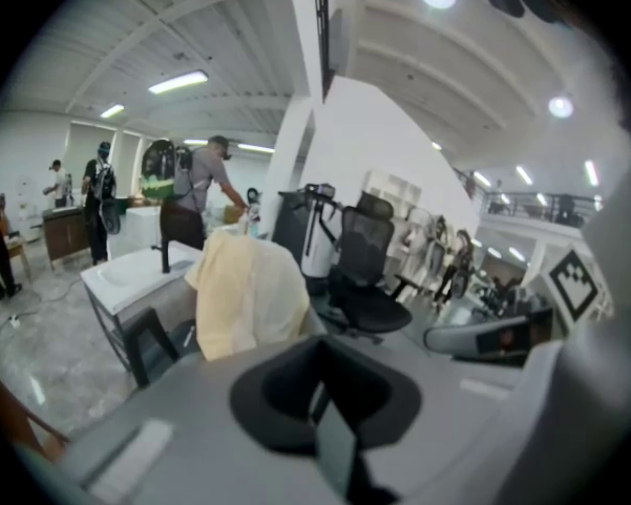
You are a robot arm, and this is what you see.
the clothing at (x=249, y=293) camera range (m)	0.48
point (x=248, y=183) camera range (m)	5.02
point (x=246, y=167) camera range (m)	4.88
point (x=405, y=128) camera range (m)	2.33
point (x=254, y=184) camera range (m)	5.04
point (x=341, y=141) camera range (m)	2.47
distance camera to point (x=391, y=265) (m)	2.70
